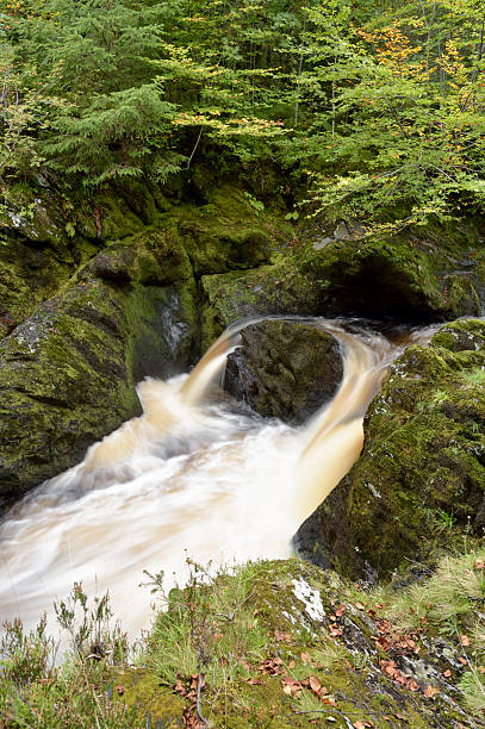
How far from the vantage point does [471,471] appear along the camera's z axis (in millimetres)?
3322

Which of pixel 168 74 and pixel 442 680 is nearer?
pixel 442 680

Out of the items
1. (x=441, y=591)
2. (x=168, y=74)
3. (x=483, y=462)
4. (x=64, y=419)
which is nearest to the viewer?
(x=441, y=591)

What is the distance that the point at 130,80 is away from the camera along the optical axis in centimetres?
878

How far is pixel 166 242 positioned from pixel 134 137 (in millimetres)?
2187

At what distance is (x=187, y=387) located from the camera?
813 cm

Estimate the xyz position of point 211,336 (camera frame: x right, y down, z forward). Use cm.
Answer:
(-68, -61, 892)

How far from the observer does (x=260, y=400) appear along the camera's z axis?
761cm

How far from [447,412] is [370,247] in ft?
19.7

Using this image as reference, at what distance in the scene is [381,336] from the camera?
8.66 meters

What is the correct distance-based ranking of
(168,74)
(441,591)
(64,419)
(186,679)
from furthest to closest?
(168,74), (64,419), (441,591), (186,679)

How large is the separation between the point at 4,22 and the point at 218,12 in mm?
5450

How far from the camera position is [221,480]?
612 centimetres

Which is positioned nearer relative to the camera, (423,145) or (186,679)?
(186,679)

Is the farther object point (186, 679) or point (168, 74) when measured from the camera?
point (168, 74)

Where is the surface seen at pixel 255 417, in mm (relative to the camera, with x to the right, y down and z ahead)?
(245, 993, 7625)

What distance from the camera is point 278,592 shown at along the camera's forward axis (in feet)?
8.13

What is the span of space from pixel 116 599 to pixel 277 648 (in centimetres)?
261

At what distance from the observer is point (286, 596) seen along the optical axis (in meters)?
2.46

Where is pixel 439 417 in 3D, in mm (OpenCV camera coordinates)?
(1794, 484, 3715)

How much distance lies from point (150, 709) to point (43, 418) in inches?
180

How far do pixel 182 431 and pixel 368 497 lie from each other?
4084 mm

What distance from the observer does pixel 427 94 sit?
934 cm
